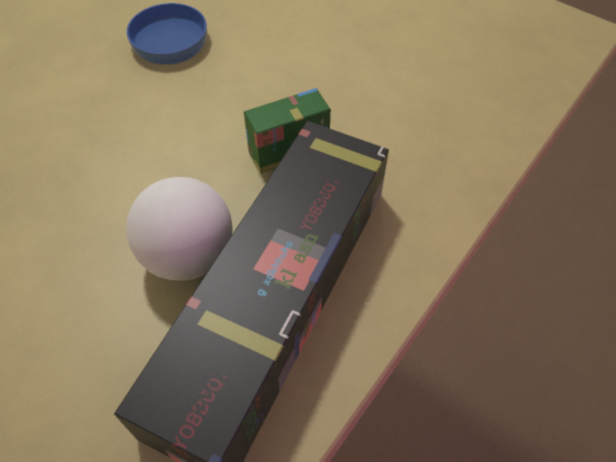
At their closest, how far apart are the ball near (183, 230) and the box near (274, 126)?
Roughly 5.3 centimeters.

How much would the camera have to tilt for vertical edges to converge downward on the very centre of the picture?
Roughly 34 degrees.

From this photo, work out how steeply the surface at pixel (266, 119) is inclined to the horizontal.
Roughly 0 degrees.

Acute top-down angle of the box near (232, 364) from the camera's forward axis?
Roughly 26 degrees.

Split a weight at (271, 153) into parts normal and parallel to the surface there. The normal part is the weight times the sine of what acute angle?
Roughly 0 degrees.

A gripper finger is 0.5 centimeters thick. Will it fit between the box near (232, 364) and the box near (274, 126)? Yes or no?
Yes.

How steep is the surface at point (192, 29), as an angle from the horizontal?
Roughly 1 degree.

